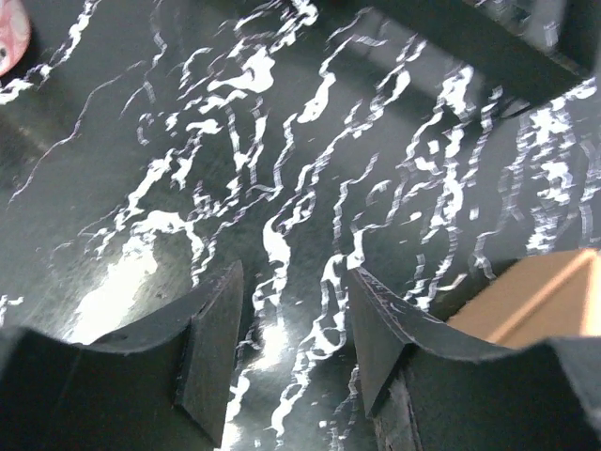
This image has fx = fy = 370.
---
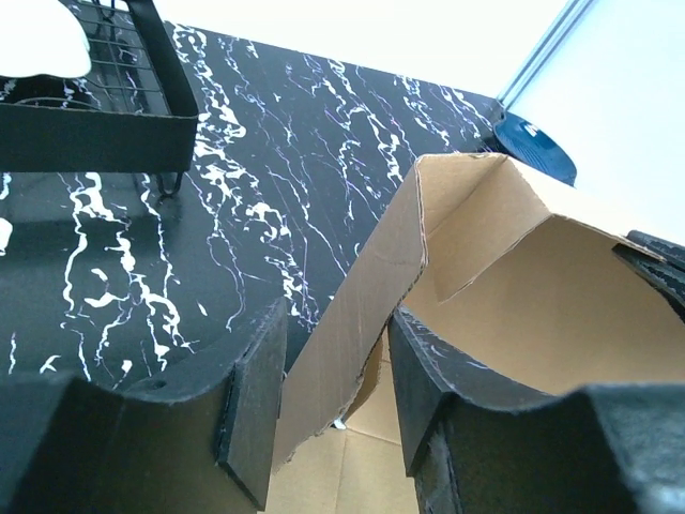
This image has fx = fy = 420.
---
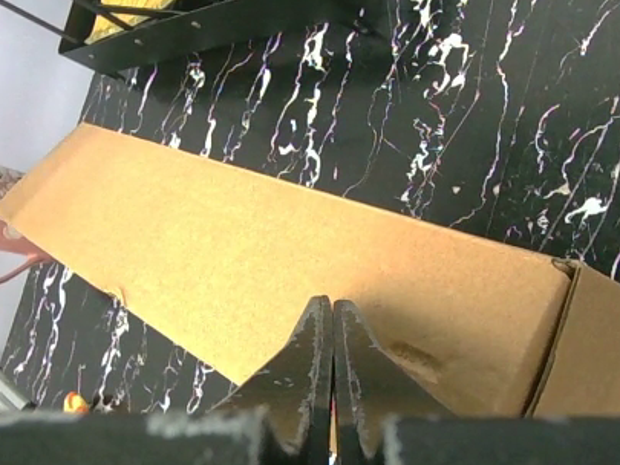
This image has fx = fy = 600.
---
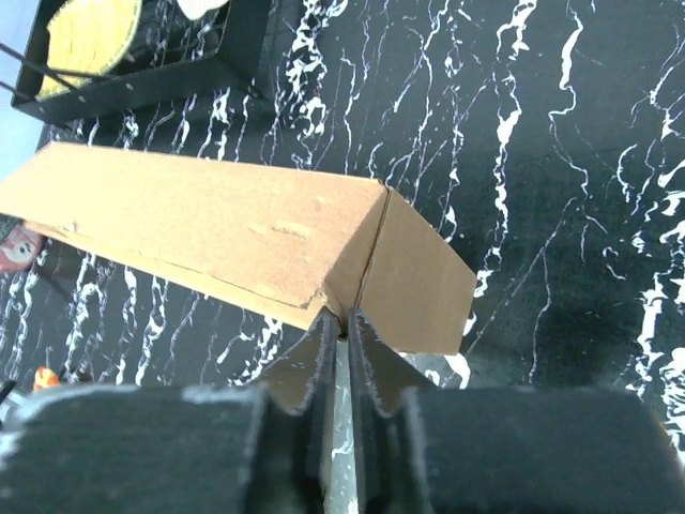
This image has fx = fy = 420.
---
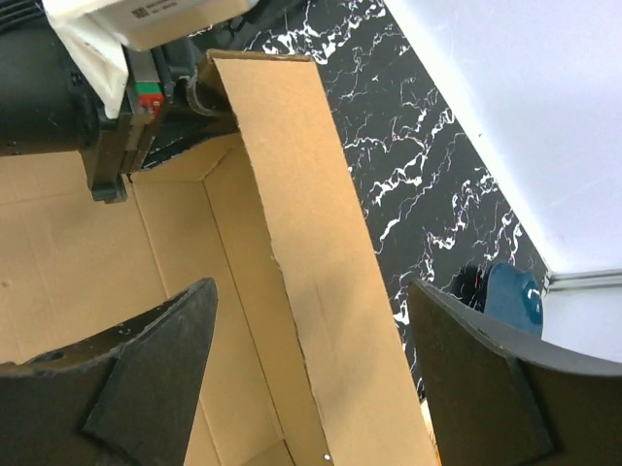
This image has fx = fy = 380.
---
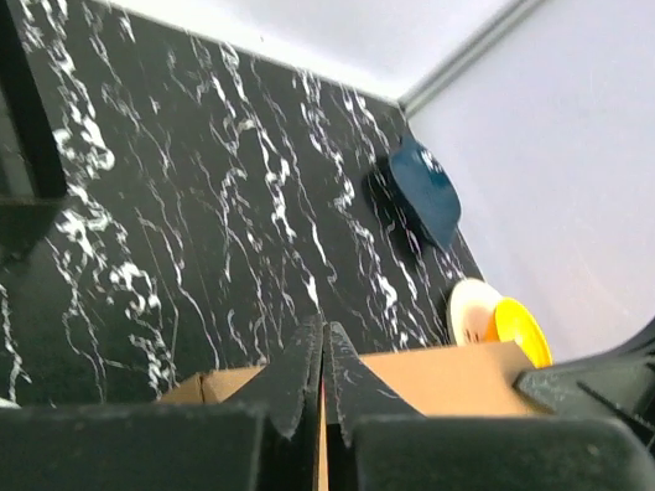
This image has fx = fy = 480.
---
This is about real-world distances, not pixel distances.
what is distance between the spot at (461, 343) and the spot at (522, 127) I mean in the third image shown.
Around 0.246 m
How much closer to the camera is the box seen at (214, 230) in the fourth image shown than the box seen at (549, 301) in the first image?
0.054 m
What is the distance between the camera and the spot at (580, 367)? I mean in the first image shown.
Around 0.034 m
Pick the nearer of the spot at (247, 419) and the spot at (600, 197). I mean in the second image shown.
The spot at (247, 419)
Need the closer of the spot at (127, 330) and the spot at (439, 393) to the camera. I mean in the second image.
The spot at (439, 393)
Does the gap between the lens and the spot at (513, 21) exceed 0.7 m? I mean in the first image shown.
No
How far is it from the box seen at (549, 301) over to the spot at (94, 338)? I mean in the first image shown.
Around 0.285 m
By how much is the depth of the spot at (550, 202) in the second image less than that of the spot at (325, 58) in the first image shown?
0.149 m
